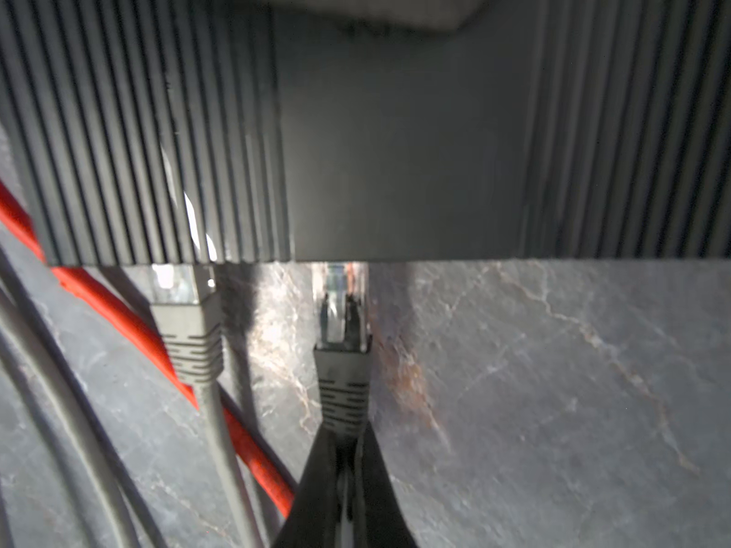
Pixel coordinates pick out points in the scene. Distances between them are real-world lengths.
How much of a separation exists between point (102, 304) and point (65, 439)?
0.07 m

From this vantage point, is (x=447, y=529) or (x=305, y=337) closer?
(x=305, y=337)

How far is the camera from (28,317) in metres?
0.09

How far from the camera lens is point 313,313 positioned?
8.8 cm

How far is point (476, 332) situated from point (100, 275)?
111 mm

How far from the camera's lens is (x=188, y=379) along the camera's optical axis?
7.9cm

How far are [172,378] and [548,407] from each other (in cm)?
11.0

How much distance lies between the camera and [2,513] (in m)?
0.10

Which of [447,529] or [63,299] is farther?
[447,529]

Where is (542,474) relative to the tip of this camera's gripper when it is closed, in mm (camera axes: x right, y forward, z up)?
(62, 6, -10)

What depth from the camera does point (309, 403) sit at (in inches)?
3.81

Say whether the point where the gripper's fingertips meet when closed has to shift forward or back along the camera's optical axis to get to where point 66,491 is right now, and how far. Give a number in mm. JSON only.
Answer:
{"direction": "forward", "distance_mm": 18}

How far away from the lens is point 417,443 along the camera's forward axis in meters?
0.10

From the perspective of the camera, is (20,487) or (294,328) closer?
(294,328)

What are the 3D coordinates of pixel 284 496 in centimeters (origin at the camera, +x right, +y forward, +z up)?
(-2.7, 10.4, -7.0)

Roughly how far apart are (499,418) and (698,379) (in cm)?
5.1

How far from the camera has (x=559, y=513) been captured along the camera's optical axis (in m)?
0.11

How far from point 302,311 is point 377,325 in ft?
0.07

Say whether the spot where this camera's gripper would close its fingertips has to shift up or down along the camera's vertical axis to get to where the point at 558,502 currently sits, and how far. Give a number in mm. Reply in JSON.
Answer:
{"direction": "down", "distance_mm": 20}

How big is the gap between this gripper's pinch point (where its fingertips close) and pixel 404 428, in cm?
2.1

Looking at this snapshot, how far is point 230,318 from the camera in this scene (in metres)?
0.09

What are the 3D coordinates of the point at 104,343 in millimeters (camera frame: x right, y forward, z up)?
(-84, 93, -21)

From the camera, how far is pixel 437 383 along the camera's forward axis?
9.3 centimetres

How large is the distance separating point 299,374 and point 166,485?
2.79 inches

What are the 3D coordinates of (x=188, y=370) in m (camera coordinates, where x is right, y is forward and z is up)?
(-0.047, 0.078, -0.024)
